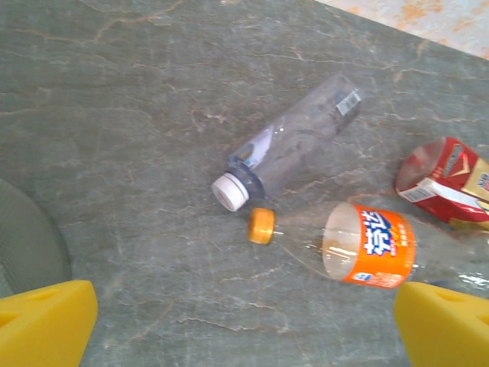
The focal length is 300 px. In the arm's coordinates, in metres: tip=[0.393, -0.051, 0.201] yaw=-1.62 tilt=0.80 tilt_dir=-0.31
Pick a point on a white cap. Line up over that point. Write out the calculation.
White cap: pixel (230, 191)
Going straight down, the gripper lands at: (193, 288)
Gap right in the image ≈ 0.024 m
Gap up in the image ≈ 0.078 m
Image right, in the arm's axes = (cos(yaw), sin(yaw)) = (cos(-1.62), sin(-1.62)) = (-0.049, -0.999)
Image up, in the arm's axes = (-sin(yaw), cos(yaw)) = (0.999, -0.049)
Move = gap right · image right + gap up · image up = 0.024 · (-0.049, -0.999) + 0.078 · (0.999, -0.049) = (0.077, -0.028) m
New position = tip + move = (0.393, -0.051) + (0.077, -0.028) = (0.470, -0.079) m
Distance to move = √(0.077² + (-0.028)²) = 0.082 m
Already lined up (within 0.02 m)? 0.082 ≥ 0.02, so no
